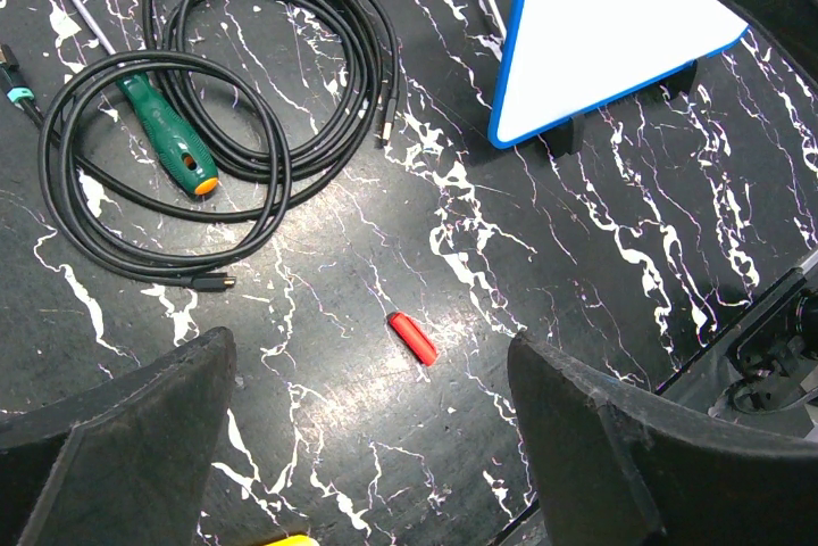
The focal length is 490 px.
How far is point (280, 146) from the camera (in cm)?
32.5
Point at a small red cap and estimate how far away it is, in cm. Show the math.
Position in the image: (412, 338)
Opposite edges: (392, 312), (434, 363)
Apparent size = √((434 − 392)² + (363 − 312)²) = 66 px
Actual size ≈ 4.6 cm
Distance = focal length × actual size ÷ apparent size = 490 × 4.6 ÷ 66 = 34.2 cm
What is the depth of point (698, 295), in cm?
43.6
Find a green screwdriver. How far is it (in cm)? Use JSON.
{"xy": [168, 134], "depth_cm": 29.3}
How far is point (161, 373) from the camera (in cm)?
10.3
